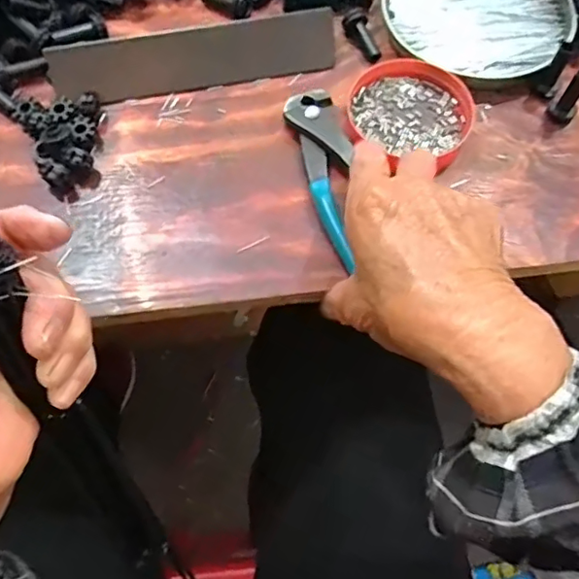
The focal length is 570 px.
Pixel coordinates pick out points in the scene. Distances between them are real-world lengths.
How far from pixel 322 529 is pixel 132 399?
728 mm

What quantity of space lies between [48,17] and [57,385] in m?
0.29

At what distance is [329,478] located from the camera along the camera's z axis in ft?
1.42

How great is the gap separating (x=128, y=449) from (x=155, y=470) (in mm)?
65

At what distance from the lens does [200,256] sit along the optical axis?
341 millimetres

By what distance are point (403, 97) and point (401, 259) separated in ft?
0.60

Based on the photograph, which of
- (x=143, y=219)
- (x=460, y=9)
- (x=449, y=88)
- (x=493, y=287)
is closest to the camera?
(x=493, y=287)

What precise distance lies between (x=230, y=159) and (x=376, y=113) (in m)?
0.10

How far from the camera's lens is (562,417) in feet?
0.72

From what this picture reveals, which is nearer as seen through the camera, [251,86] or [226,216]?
[226,216]

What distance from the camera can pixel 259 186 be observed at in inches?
14.30

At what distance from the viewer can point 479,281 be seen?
24.1cm

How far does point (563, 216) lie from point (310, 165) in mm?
163

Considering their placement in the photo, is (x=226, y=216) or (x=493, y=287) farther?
(x=226, y=216)

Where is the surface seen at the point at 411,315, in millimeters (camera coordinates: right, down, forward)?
(52, 11, 241)

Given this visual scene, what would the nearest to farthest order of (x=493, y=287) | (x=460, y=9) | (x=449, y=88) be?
(x=493, y=287) → (x=449, y=88) → (x=460, y=9)

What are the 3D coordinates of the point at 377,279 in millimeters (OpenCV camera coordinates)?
(39, -5, 255)

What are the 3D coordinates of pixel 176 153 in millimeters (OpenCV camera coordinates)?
(-74, -90, 373)

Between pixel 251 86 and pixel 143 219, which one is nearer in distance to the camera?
pixel 143 219

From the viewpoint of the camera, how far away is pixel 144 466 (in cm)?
107.1

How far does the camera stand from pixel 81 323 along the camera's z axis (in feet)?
0.79

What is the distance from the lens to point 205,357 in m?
1.10

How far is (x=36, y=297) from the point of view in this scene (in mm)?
224
